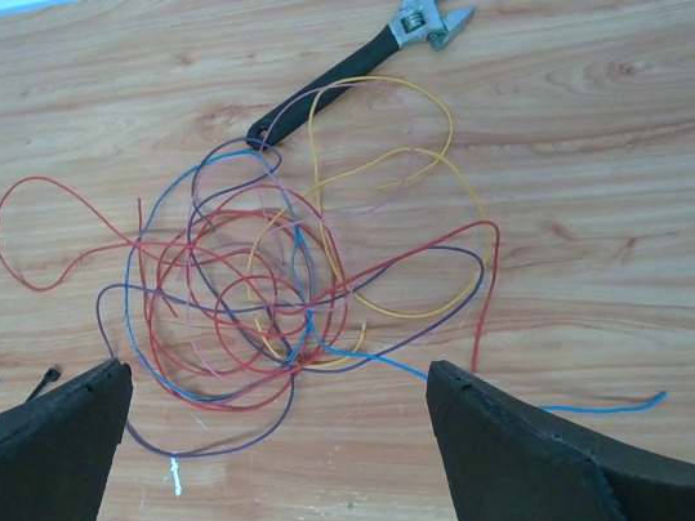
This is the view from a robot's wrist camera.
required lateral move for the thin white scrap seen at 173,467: Left
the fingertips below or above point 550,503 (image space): Above
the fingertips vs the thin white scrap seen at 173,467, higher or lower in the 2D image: Higher
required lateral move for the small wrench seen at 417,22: Right
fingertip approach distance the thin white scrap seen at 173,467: 0.043 metres
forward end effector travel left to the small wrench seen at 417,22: 0.306 metres
